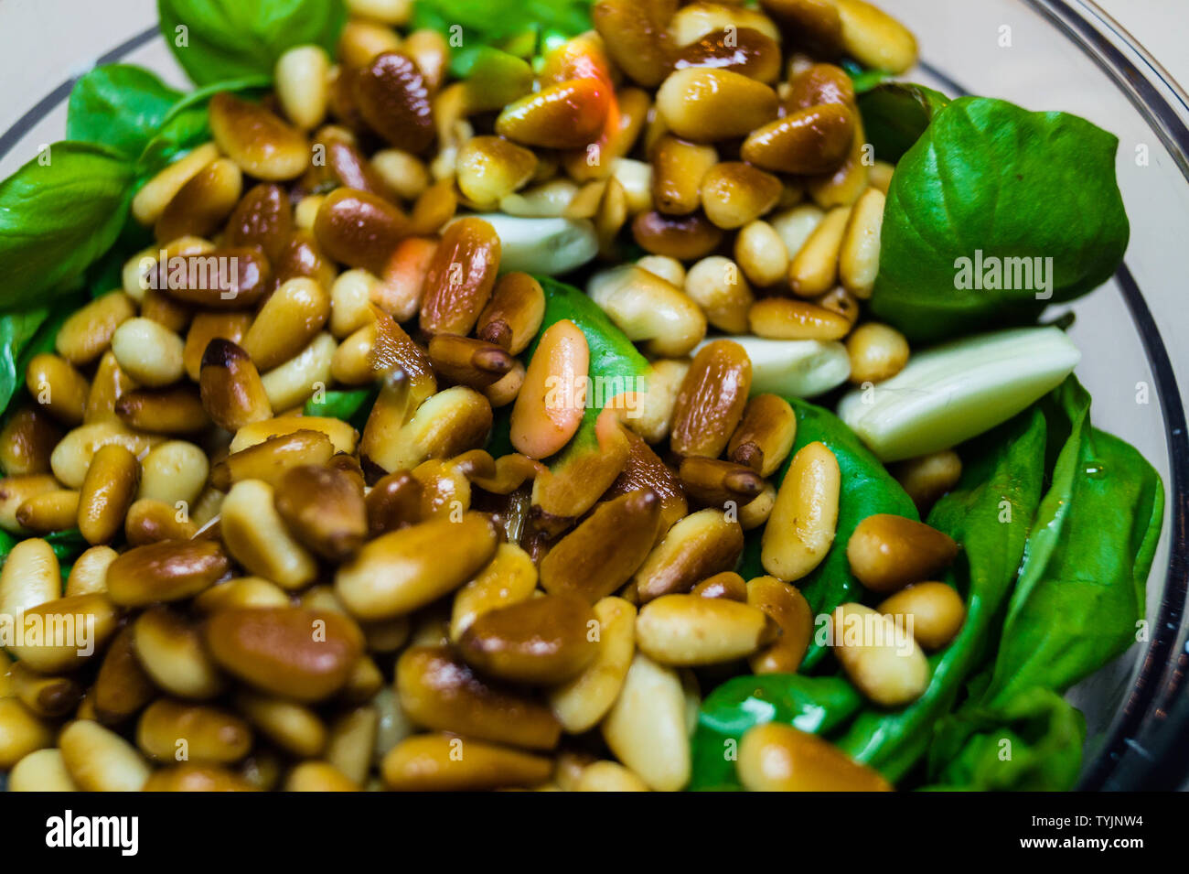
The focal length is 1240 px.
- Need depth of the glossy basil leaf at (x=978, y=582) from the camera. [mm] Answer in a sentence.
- Measured from the camera, the glossy basil leaf at (x=978, y=582) is 110mm away.
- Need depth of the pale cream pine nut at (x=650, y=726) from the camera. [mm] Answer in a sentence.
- Measured from the camera, the pale cream pine nut at (x=650, y=726) is 101mm away.
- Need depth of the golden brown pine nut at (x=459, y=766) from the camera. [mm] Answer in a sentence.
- Measured from the camera, the golden brown pine nut at (x=459, y=766) is 96mm away.
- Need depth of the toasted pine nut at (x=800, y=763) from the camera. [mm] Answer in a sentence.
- Measured from the camera, the toasted pine nut at (x=800, y=763) is 96mm away.
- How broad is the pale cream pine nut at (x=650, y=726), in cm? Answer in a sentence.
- Width-wise, the pale cream pine nut at (x=650, y=726) comes in at 0.7cm.
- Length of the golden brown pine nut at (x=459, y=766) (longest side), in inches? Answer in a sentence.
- The longest visible dimension of the golden brown pine nut at (x=459, y=766) is 0.5in.
